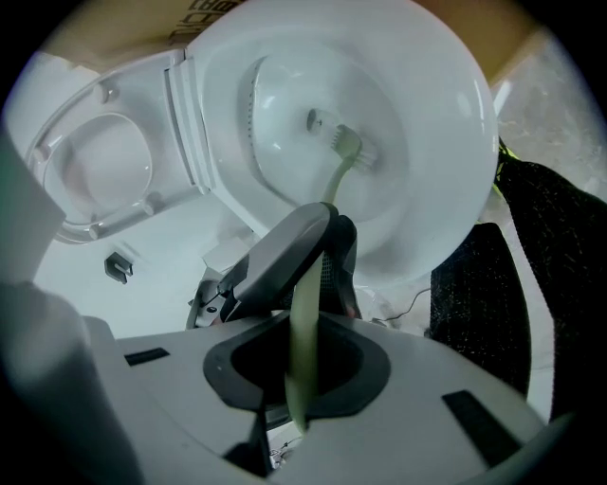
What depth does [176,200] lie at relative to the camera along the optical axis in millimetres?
345

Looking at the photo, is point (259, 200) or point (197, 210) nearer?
point (259, 200)

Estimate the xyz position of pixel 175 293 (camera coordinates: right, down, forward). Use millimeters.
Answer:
(-1326, 536, 1156)

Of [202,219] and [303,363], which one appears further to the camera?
[202,219]

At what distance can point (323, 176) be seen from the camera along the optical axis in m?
0.334

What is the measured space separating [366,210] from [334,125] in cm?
30.9

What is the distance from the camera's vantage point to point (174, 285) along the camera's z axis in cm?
108.9

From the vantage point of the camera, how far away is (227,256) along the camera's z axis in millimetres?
994

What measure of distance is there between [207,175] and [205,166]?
3.0 centimetres

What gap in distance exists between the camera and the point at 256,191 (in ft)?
1.065

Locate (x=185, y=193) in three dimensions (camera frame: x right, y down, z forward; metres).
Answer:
(-0.363, -0.149, 0.357)

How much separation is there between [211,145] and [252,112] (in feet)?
0.450

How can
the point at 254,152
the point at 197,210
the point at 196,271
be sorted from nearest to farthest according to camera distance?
1. the point at 254,152
2. the point at 197,210
3. the point at 196,271

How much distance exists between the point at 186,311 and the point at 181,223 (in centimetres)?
149.5

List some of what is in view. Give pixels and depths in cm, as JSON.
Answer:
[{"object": "handle", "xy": [305, 331], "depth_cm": 8.5}]

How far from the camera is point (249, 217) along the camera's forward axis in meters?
0.288

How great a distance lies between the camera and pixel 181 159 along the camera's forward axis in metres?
0.286

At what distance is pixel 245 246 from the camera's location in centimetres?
107.5
